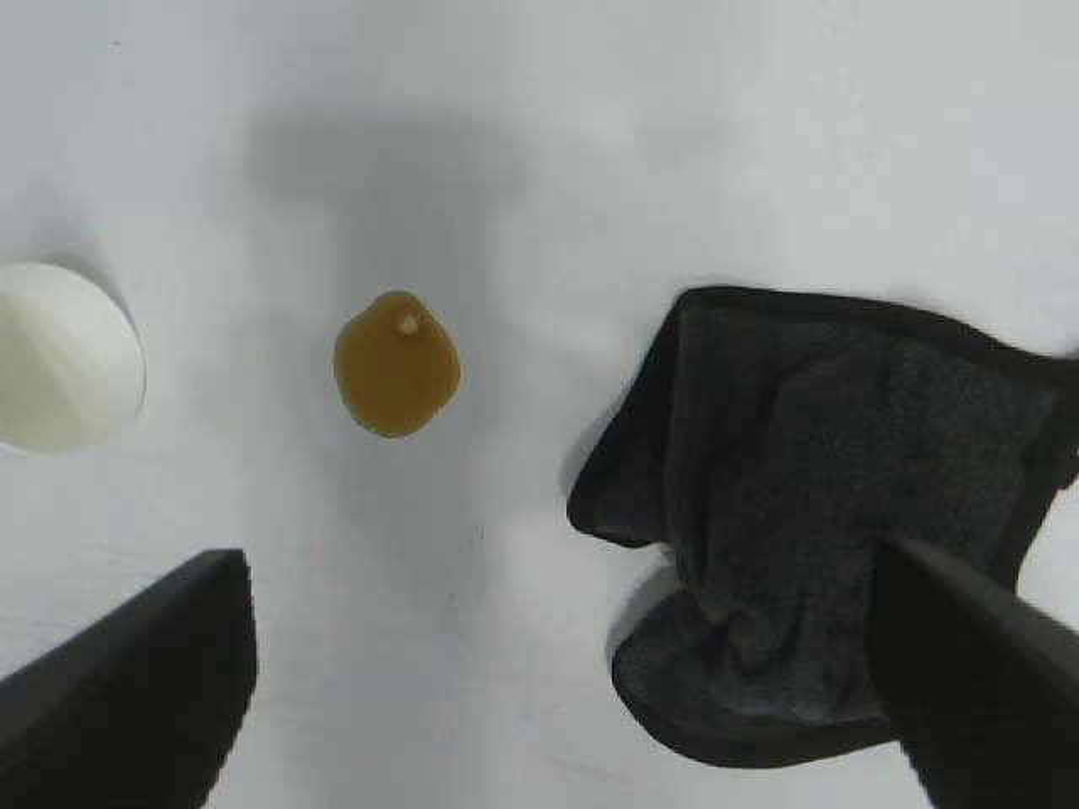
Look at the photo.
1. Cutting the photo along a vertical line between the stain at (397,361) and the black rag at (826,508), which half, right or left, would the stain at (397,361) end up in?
Left.
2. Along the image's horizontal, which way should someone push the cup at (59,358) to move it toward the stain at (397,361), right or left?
Right.
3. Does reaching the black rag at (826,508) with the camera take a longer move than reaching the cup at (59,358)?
No.
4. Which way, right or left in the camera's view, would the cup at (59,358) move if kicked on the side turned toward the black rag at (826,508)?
Left.
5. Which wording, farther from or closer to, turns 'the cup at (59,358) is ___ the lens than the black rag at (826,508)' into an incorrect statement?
Closer to.
